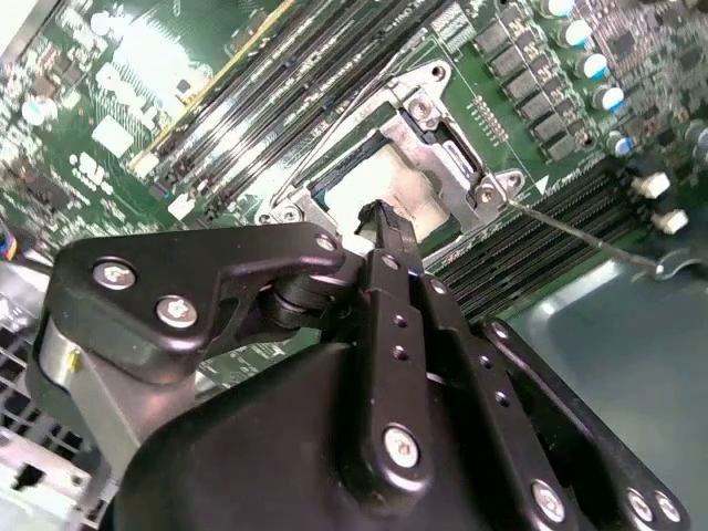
est. distance the point at (42, 155) to the thin metal lever near (575, 232): 23.7 cm
the thin metal lever near (575, 232) observed depth: 19.9 cm
the point at (187, 60) vs the point at (173, 305) nearer: The point at (173, 305)
the point at (651, 43) depth from viewpoint: 16.2 cm
camera distance difference the point at (476, 114) vs the point at (127, 398): 10.8 cm
the point at (42, 155)/the point at (429, 381) closer to camera: The point at (429, 381)
Distance (the point at (651, 43), the point at (173, 305)): 19.0 cm
Euclidean the point at (187, 60)–the point at (429, 381): 14.8 cm
